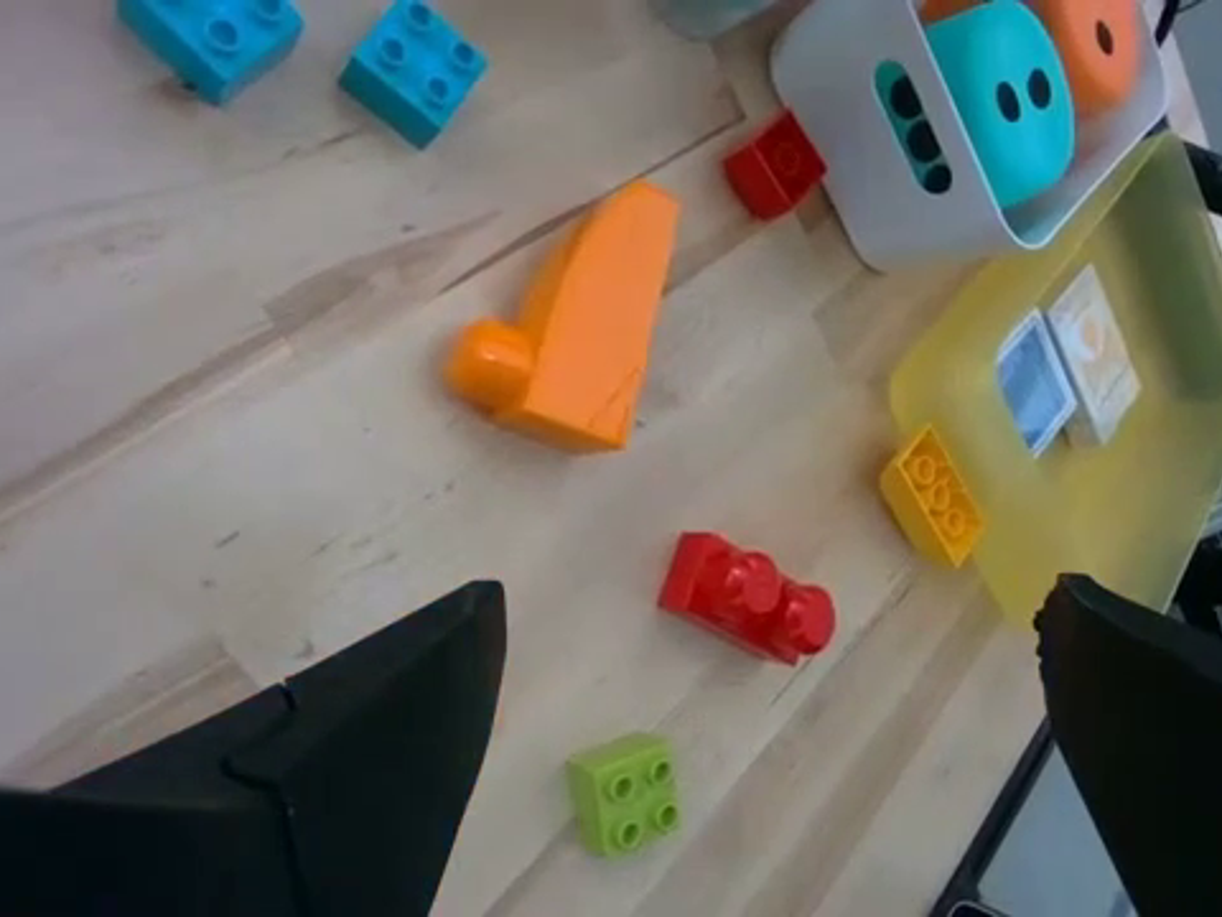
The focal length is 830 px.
Seen from the camera, the green block at (x=630, y=790) lies at a depth of 281 mm.
From the image, the width of the green block at (x=630, y=790) is estimated at 36 mm.
The estimated depth of the red block at (x=744, y=592) from the camera is 298 mm.
The vector from the green block at (x=630, y=790) to the red block at (x=744, y=592) has a length of 78 mm.
